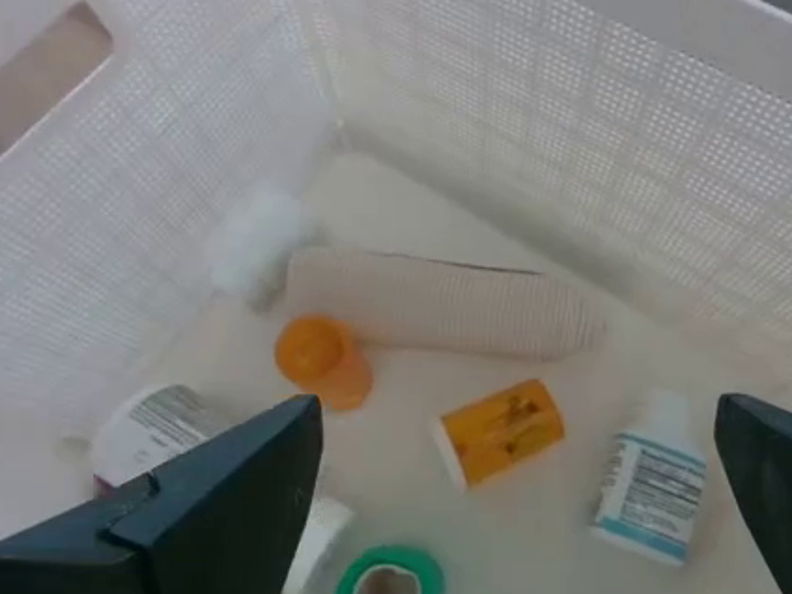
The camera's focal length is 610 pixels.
Q1. Is the white bottle narrow enough to fit between fingers with a 11 cm opening? Answer yes or no.
A1. yes

Q2. Does the white bottle need to be pushed right or left to be horizontally centred in the photo?
A2. left

